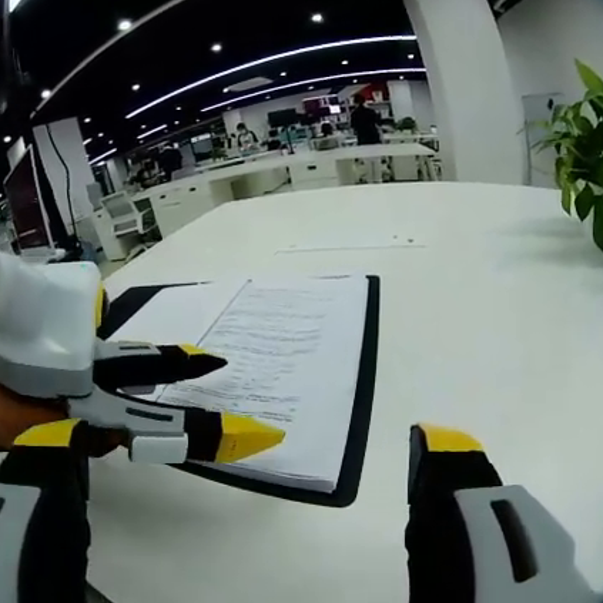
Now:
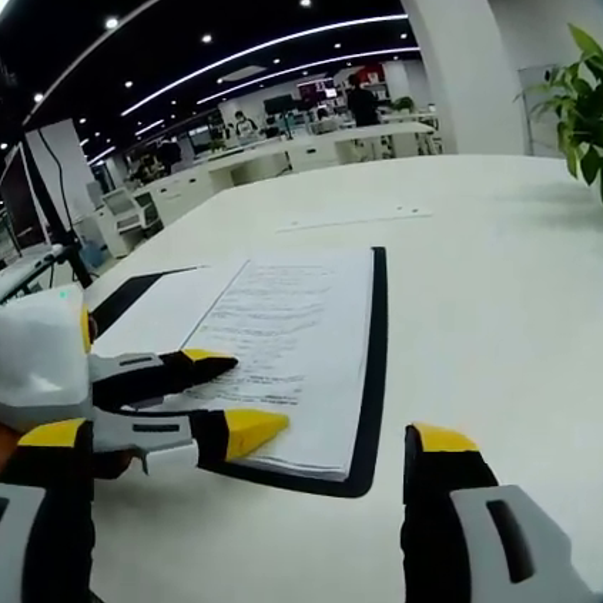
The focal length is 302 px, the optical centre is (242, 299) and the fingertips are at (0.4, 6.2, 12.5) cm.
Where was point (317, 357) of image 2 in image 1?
[311, 379]
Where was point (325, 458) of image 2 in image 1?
[315, 470]
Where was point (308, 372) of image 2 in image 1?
[303, 394]
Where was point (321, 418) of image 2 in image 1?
[313, 434]
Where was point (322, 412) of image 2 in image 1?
[314, 429]
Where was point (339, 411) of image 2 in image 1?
[330, 429]
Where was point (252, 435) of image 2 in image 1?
[246, 442]
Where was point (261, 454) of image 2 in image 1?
[254, 462]
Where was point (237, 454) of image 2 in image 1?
[228, 457]
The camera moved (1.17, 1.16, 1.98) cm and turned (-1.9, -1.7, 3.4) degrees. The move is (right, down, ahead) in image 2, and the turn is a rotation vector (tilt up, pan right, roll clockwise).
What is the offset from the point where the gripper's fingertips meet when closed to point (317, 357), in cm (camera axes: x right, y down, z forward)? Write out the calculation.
In image 1: (311, 379)
Lens distortion: small
Corrected for the turn = (311, 379) rotated by (1.9, 1.7, -3.4) degrees = (324, 364)
Disparity in x = 324 − 317 = 7 px, too small to triangulate
Estimated depth ≈ 23.4 cm
Right of the camera ≈ 6.0 cm
Down from the camera ≈ 4.6 cm
Offset = (right, down, depth) − fingertips = (6.0, 4.6, 23.4) − (0.4, 6.2, 12.5) = (5.6, -1.6, 10.9) cm
Would closing now pinch that exact spot? no
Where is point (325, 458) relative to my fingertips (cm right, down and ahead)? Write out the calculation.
In image 1: (315, 470)
Lens distortion: too large to triangulate
Estimated depth ≈ 15.8 cm
Right of the camera ≈ 5.0 cm
Down from the camera ≈ 9.5 cm
Offset = (right, down, depth) − fingertips = (5.0, 9.5, 15.8) − (0.4, 6.2, 12.5) = (4.6, 3.3, 3.3) cm
Would closing now pinch that exact spot? no
